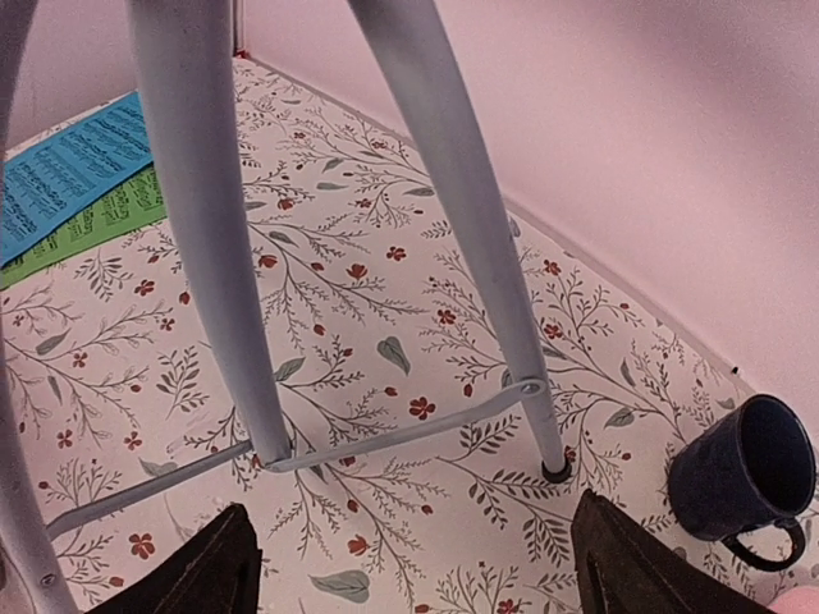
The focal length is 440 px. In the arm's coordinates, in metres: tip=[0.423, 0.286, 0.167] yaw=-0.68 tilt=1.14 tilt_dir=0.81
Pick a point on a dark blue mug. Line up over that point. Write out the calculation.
Dark blue mug: at (744, 479)
Where the gripper would land: (369, 575)
Offset right in the image ≈ 0.214 m
Offset up in the image ≈ 0.021 m
Image right, in the arm's axes = (cos(yaw), sin(yaw)) = (cos(-0.68), sin(-0.68)) = (0.778, -0.629)
Image up, in the arm's axes = (-sin(yaw), cos(yaw)) = (0.629, 0.778)
Move = offset right · image right + offset up · image up = 0.214 · (0.778, -0.629) + 0.021 · (0.629, 0.778) = (0.180, -0.118) m
Target = tip + move = (0.423, 0.286) + (0.180, -0.118) = (0.603, 0.168) m
Distance to move = √(0.180² + (-0.118)²) = 0.215 m
Lined up before the move (within 0.02 m)? 0.215 ≥ 0.02, so no
